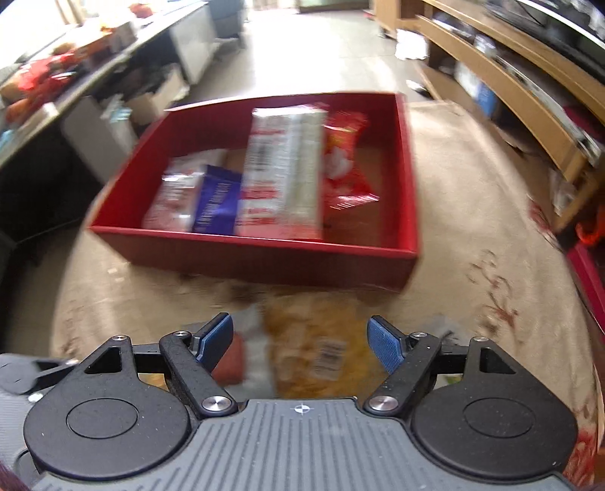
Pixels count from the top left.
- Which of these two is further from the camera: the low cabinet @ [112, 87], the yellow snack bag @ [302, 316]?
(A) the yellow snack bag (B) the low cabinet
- B
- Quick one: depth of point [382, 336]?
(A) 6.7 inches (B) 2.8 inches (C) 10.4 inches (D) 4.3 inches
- D
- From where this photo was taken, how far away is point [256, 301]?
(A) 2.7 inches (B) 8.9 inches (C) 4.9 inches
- B
